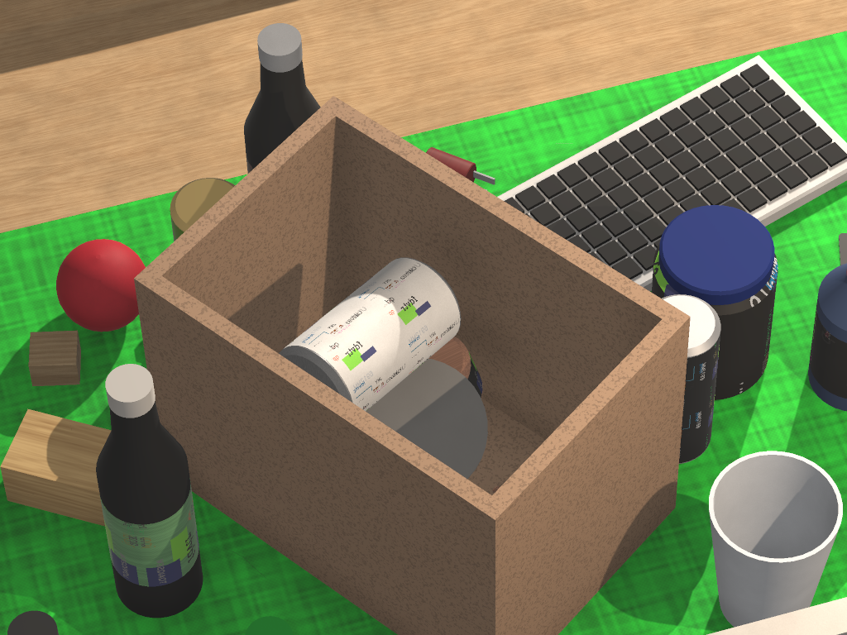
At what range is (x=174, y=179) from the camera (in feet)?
11.89

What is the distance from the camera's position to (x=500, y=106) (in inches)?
144.88

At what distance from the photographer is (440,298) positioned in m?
2.17

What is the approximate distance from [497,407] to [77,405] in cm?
29.9

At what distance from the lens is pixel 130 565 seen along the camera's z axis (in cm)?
217.7

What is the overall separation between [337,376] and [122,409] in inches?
5.79

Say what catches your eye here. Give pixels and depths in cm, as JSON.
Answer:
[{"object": "block", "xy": [55, 358], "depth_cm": 232.6}, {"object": "cup", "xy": [771, 525], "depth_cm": 220.9}]

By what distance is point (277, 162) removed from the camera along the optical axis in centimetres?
217.8

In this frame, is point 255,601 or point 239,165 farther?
point 239,165

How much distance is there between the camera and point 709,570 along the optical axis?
2239mm

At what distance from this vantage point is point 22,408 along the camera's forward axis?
2.33m

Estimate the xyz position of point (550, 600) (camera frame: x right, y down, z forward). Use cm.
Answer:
(8.4, 18.7, 216.2)

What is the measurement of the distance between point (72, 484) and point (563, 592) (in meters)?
0.35

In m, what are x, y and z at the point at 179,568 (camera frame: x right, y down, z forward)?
(-0.163, 0.168, 2.186)

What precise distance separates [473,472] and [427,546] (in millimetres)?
202

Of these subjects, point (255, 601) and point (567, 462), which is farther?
point (255, 601)

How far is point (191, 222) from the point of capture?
2.26m

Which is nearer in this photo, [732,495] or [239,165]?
[732,495]
